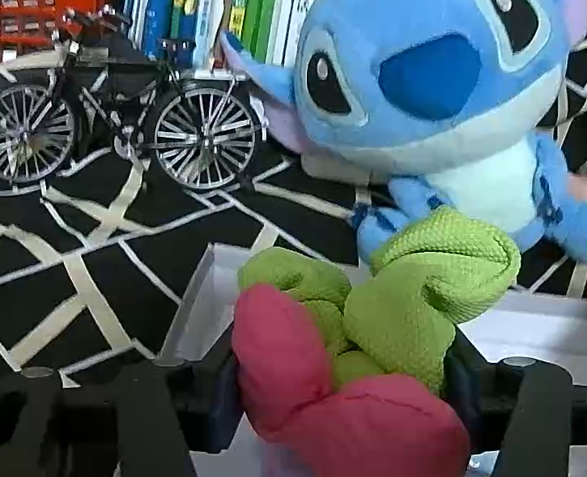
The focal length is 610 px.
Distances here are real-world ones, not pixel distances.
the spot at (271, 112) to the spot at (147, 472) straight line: 31.6 cm
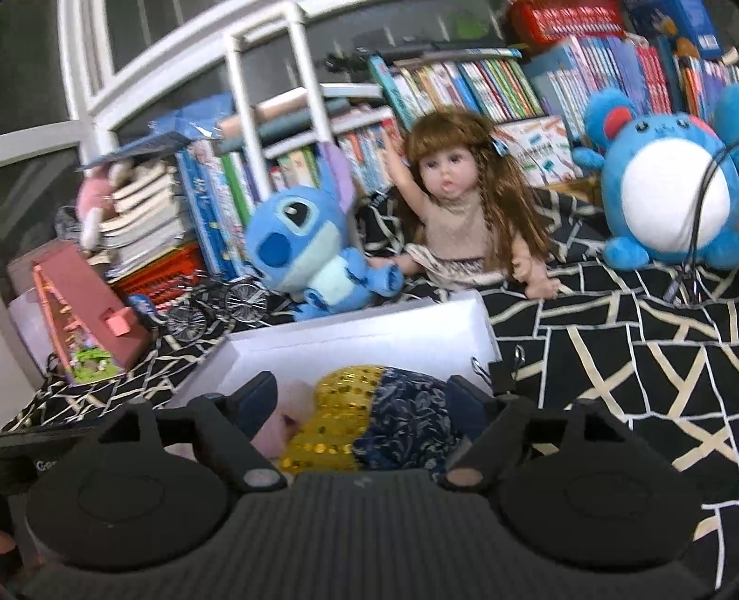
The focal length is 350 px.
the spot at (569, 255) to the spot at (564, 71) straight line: 30.3 cm
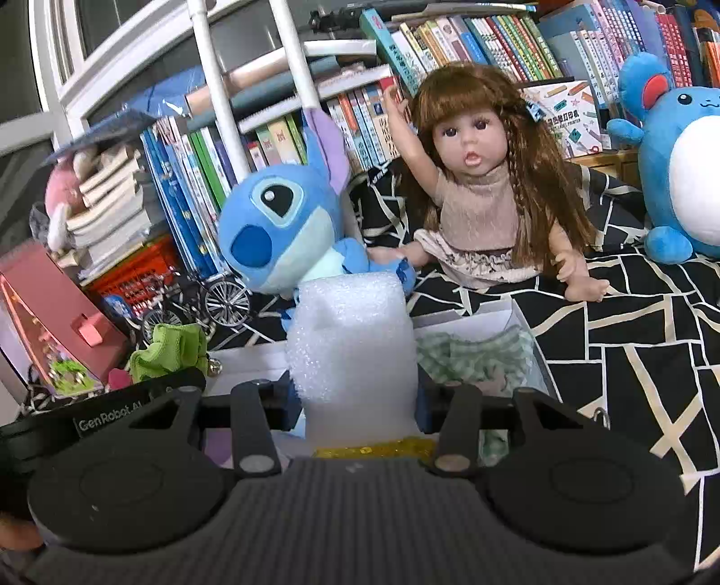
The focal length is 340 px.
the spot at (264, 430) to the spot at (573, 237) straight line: 29.8 cm
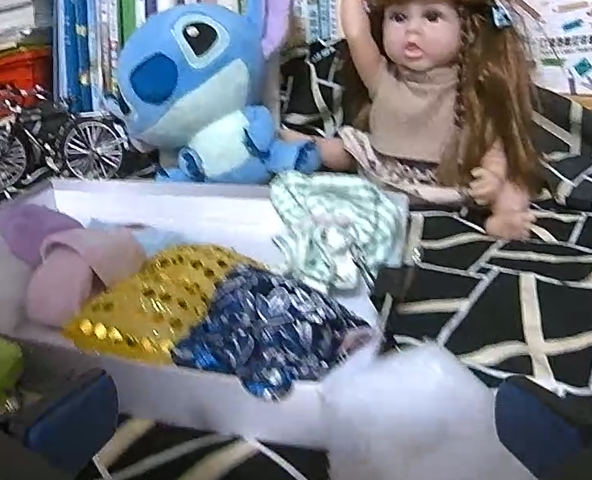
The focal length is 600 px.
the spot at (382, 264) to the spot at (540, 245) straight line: 15.7 cm
